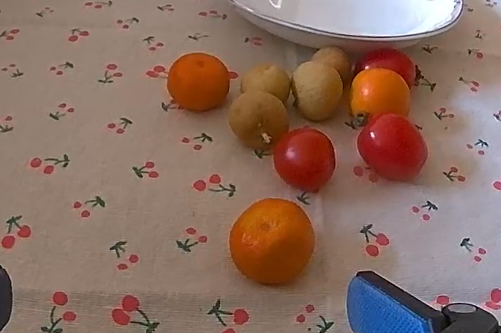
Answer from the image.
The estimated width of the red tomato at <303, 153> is 2.9 centimetres.
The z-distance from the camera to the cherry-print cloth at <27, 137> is 26.6 centimetres.
